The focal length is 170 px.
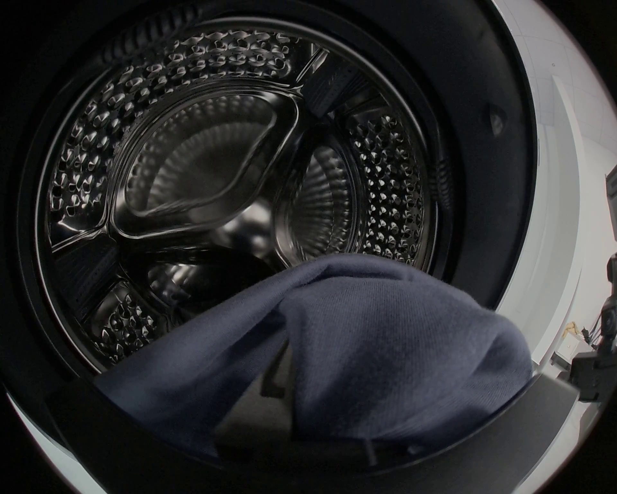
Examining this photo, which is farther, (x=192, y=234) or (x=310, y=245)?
(x=310, y=245)

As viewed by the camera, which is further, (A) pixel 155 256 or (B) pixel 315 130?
(B) pixel 315 130

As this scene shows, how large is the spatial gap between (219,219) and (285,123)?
0.198 meters

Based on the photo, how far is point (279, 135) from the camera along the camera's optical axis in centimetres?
24.7

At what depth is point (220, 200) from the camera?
0.752 feet

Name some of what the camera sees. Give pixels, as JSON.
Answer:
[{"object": "steel drum", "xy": [193, 148]}]

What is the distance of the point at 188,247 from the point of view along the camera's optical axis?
235 mm

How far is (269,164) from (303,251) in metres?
0.170

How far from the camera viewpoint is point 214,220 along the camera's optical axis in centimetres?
23.4

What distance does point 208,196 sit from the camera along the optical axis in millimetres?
221

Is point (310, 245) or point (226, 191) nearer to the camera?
point (226, 191)

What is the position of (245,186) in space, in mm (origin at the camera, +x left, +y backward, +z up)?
(95, -237, 92)

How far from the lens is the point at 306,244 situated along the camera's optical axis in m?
0.324

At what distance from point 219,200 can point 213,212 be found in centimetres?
2.1

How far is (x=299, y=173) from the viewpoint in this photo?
0.279m

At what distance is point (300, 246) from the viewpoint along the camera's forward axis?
0.316 meters

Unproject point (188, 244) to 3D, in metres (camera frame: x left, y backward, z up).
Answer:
(0.191, -0.233, 0.003)

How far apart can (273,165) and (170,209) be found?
177 mm
